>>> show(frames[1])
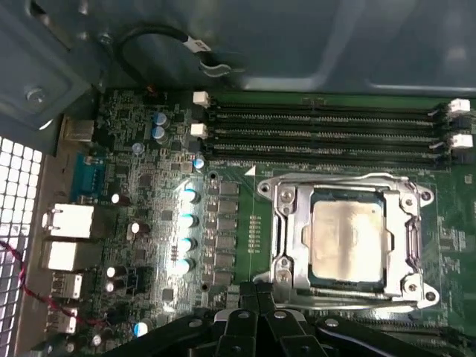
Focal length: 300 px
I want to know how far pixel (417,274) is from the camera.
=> ~160 millimeters.
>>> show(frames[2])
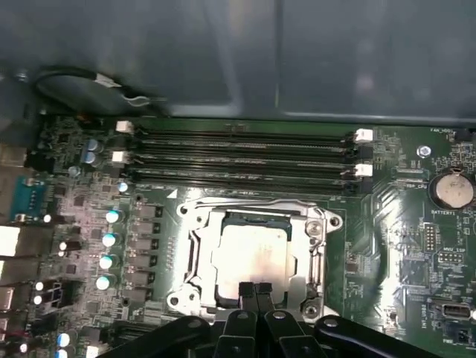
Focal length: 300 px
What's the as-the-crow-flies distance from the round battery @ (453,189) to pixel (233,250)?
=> ~133 millimeters.
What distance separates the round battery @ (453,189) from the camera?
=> ~168 millimeters.
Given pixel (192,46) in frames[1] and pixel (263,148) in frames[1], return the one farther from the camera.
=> Pixel (263,148) in frames[1].
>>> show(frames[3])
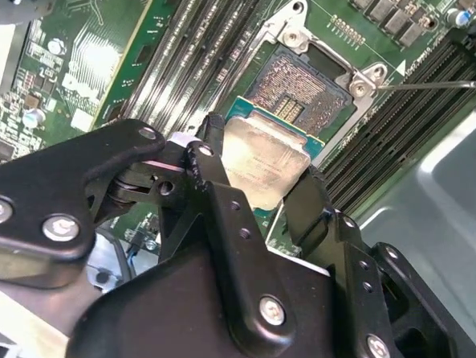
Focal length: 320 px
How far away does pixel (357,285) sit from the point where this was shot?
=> ~83 millimeters.
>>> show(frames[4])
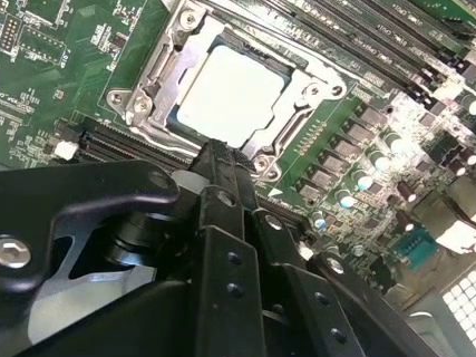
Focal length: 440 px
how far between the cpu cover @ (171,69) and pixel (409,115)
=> ~126 millimeters.
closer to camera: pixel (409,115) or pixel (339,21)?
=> Pixel (339,21).
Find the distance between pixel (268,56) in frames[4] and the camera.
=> ~209 millimeters.
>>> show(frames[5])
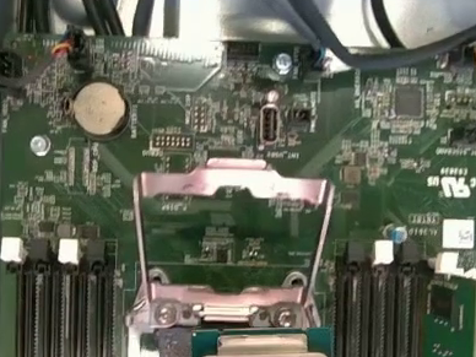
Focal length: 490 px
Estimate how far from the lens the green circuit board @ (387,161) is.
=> ~197 millimeters.
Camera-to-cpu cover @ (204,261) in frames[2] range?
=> ~178 millimeters.
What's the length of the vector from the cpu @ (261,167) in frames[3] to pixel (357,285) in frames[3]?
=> ~73 millimeters.
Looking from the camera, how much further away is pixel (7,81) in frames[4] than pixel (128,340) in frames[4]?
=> ~134 millimeters.
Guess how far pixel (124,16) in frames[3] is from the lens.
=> ~155 millimeters.
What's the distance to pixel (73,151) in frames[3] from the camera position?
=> ~81 millimeters.
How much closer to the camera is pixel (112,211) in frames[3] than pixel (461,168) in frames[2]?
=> 81 millimeters.
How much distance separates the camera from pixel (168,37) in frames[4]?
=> ~196 millimeters.
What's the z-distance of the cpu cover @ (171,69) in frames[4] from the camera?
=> ~203 millimeters.
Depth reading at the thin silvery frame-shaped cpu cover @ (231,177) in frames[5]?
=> ~194 millimeters.
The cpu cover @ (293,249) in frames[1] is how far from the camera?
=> ~166 millimeters.
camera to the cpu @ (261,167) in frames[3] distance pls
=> ~144 millimeters.
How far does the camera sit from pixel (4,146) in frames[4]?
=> ~219 millimeters.
